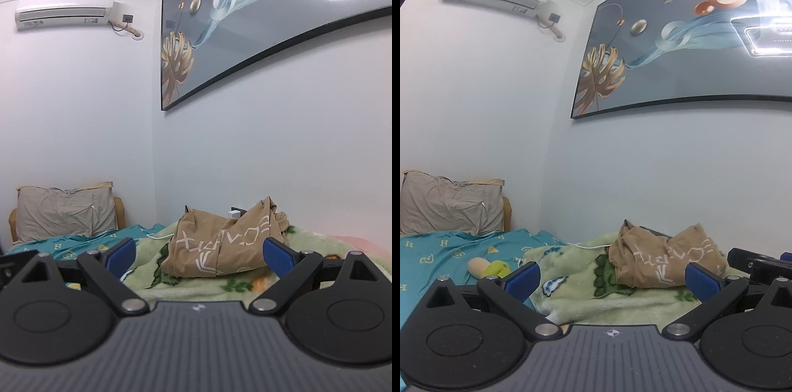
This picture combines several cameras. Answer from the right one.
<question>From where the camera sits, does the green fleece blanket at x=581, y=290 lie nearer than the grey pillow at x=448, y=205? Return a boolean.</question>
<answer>True</answer>
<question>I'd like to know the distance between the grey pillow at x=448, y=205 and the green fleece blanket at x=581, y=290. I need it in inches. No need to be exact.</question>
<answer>40</answer>
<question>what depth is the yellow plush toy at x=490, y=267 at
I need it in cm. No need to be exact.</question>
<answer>69</answer>
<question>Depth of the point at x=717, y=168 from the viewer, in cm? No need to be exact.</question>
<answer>64</answer>
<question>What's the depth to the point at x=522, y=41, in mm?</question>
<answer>1338</answer>
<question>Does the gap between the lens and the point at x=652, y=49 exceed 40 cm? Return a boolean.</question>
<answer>True</answer>
